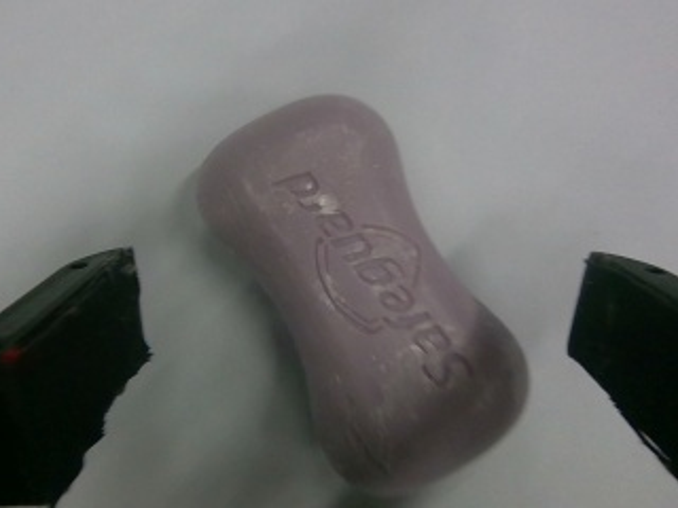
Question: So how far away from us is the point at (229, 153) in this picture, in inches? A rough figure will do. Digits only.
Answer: 4

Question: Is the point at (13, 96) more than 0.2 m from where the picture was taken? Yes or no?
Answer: no

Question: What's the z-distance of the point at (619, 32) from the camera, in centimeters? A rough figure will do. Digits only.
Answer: 15

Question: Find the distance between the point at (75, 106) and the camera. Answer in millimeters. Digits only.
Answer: 133

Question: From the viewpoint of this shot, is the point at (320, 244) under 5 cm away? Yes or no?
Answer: no

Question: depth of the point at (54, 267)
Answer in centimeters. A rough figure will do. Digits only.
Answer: 12

